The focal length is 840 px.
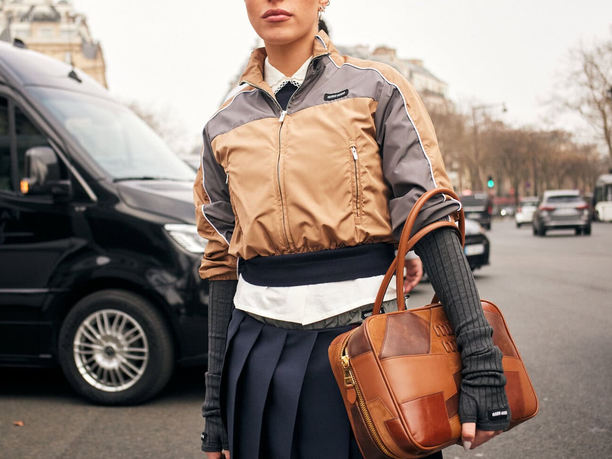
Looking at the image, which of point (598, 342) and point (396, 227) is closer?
point (396, 227)

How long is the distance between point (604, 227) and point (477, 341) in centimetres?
4061

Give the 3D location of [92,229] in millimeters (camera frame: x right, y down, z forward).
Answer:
(-1403, 1, 5588)

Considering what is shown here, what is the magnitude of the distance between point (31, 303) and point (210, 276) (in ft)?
12.8

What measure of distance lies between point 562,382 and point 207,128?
445 cm

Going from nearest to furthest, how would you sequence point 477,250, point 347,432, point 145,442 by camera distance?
1. point 347,432
2. point 145,442
3. point 477,250

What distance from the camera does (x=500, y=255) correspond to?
2068 centimetres

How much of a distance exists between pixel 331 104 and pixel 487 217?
100 ft

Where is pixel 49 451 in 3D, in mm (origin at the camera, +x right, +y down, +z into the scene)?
(-1406, 1218, 4672)

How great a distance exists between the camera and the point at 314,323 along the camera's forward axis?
1.85 metres

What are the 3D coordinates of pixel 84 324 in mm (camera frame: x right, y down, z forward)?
(-1448, 620, 5576)

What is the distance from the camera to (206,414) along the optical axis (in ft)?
6.86

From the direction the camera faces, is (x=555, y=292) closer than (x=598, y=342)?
No

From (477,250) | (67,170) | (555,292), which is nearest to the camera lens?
(67,170)

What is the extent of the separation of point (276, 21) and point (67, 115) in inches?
169

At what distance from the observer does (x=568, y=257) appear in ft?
60.5

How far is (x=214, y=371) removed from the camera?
6.83ft

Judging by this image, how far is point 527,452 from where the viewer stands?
14.2ft

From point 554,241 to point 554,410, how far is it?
22704 mm

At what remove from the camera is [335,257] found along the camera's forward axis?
1826 mm

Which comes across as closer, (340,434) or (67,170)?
(340,434)

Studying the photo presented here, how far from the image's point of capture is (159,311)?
552 cm

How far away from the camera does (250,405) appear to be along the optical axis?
1.92m
